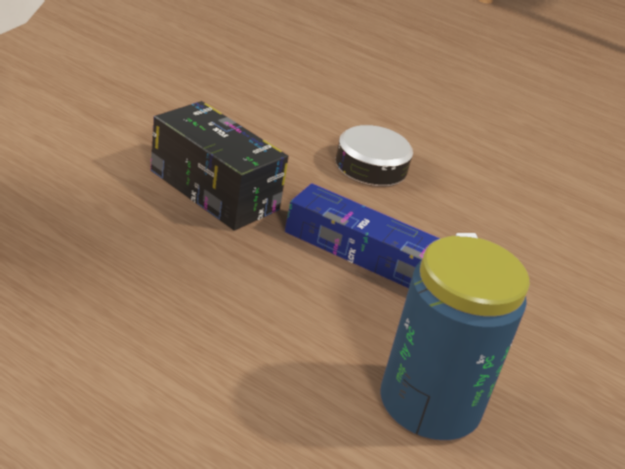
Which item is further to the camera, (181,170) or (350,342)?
(181,170)

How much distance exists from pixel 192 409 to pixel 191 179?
0.29 metres

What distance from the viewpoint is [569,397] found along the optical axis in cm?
74.8

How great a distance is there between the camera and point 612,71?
1368 millimetres

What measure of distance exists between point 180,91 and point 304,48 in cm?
24.3

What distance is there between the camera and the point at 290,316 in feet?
2.54

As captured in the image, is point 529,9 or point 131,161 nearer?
point 131,161

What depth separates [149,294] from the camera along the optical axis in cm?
76.8

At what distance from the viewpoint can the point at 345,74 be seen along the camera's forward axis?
1.20 m

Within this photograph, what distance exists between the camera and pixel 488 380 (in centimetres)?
64.9

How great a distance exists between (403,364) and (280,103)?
1.734 feet

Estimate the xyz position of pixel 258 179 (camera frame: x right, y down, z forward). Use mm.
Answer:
(-53, -54, 849)

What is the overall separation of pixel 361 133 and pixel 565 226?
0.25m

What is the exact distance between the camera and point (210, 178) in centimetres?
86.0

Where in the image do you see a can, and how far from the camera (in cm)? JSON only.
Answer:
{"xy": [373, 155], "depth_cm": 96.0}

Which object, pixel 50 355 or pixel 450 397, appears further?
pixel 50 355

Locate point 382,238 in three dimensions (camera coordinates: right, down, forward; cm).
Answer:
(6.6, 0.4, 82.6)

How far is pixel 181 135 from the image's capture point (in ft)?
2.85
